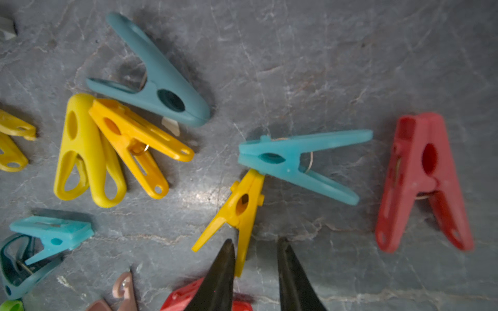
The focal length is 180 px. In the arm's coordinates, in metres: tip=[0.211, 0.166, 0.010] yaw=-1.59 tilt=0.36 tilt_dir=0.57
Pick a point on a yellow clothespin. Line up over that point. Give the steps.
Yellow clothespin: at (242, 205)
Going straight down, the gripper lands at: (254, 247)
Error right in the picture ~ -0.005 m
Error up in the picture ~ 0.027 m
Picture right, in the arm's axes = (cos(yaw), sin(yaw)) = (cos(-1.59), sin(-1.59)) = (-0.019, -1.000)
Picture up, in the arm's axes = (-sin(yaw), cos(yaw)) = (1.000, -0.019)
Move = error right * picture right + error up * picture up = -0.005 * (-0.019, -1.000) + 0.027 * (1.000, -0.019) = (0.027, 0.004) m
Goal = tip + move = (0.211, 0.166) + (0.027, 0.004) = (0.238, 0.170) m
Distance to move = sqrt(0.027**2 + 0.004**2) = 0.027 m
Lined up already (within 0.02 m)? 0.027 >= 0.02, so no
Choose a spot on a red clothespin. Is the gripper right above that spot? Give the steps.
Red clothespin: at (423, 183)
Going straight down, the gripper lands at: (254, 247)
Error right in the picture ~ 0.068 m
Error up in the picture ~ 0.044 m
Picture right, in the arm's axes = (cos(yaw), sin(yaw)) = (cos(-1.59), sin(-1.59)) = (-0.019, -1.000)
Picture up, in the arm's axes = (-sin(yaw), cos(yaw)) = (1.000, -0.019)
Move = error right * picture right + error up * picture up = 0.068 * (-0.019, -1.000) + 0.044 * (1.000, -0.019) = (0.043, -0.069) m
Goal = tip + move = (0.211, 0.166) + (0.043, -0.069) = (0.254, 0.097) m
Distance to move = sqrt(0.043**2 + (-0.069)**2) = 0.081 m
Lined up (within 0.02 m)? 0.081 >= 0.02, so no
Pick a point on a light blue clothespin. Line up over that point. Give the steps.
Light blue clothespin: at (294, 161)
Going straight down, the gripper lands at: (254, 247)
Error right in the picture ~ 0.019 m
Error up in the picture ~ 0.050 m
Picture right, in the arm's axes = (cos(yaw), sin(yaw)) = (cos(-1.59), sin(-1.59)) = (-0.019, -1.000)
Picture up, in the arm's axes = (-sin(yaw), cos(yaw)) = (1.000, -0.019)
Move = error right * picture right + error up * picture up = 0.019 * (-0.019, -1.000) + 0.050 * (1.000, -0.019) = (0.050, -0.020) m
Goal = tip + move = (0.211, 0.166) + (0.050, -0.020) = (0.261, 0.146) m
Distance to move = sqrt(0.050**2 + (-0.020)**2) = 0.054 m
Lined up already (within 0.02 m)? 0.054 >= 0.02, so no
